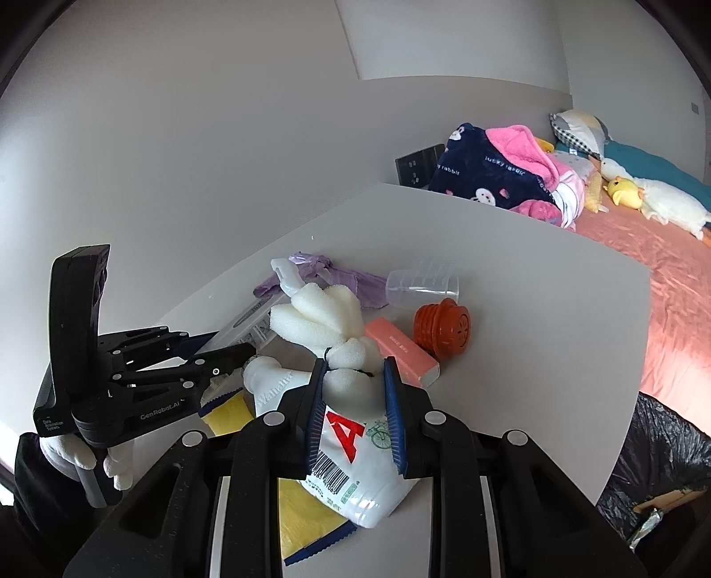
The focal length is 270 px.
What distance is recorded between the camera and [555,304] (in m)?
0.20

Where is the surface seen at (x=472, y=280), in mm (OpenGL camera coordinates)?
(116, 19, -254)

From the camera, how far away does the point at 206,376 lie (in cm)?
15.4

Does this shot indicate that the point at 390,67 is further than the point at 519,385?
Yes

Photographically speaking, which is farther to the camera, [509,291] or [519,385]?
[509,291]

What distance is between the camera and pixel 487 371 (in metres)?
0.18

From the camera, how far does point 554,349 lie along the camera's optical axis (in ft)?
0.57

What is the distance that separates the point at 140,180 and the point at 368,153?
396mm

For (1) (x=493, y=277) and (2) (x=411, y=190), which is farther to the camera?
(2) (x=411, y=190)

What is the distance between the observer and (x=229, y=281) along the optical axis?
36.9cm

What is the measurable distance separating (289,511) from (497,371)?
17.1cm

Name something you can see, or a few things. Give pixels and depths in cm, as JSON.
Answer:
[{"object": "blanket", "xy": [480, 174], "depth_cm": 45.9}, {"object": "bottle", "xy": [351, 449], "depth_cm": 12.7}]

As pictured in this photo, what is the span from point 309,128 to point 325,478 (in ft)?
1.49

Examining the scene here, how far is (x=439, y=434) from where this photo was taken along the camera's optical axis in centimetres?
7.0

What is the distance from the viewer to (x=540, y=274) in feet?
0.77

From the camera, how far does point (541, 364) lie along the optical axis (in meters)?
0.17

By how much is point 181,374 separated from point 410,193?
43.8cm

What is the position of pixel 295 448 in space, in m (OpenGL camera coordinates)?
(-0.017, -0.043, -0.069)
